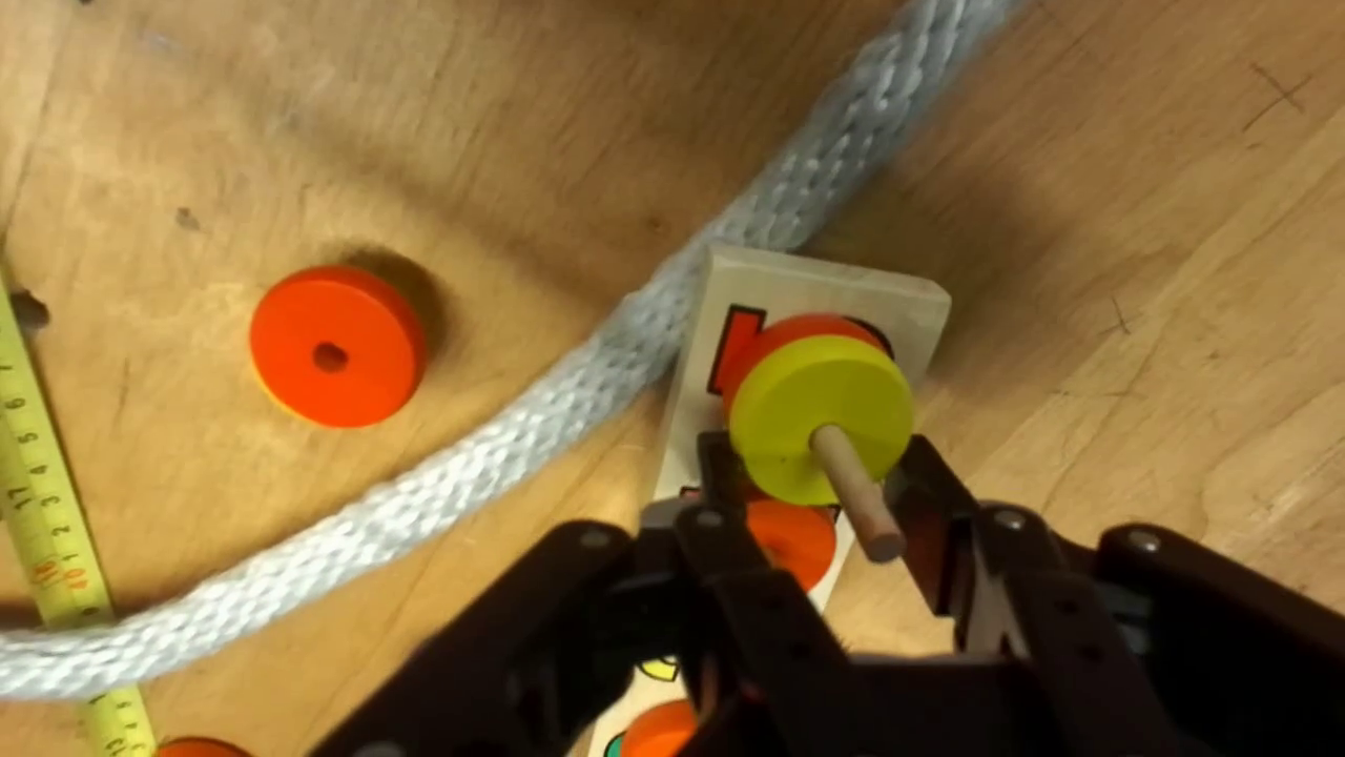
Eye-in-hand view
the tape measure vs the board, which is further away -> tape measure
Estimate the red disc at pixel (338, 338)'s real width, not how big it looks in the image. I need it in cm. Number only. -> 3.6
Depth reading at the red disc at pixel (338, 338) (cm)? Number only. -> 16.5
